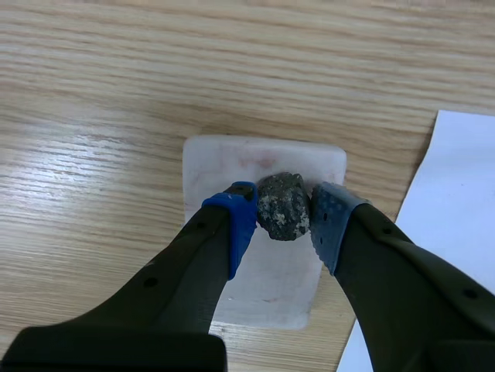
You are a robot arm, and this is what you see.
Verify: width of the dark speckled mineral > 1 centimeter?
yes
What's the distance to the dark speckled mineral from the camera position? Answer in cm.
~12.7 centimeters
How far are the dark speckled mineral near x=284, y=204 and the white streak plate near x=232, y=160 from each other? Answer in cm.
~2.8 centimeters
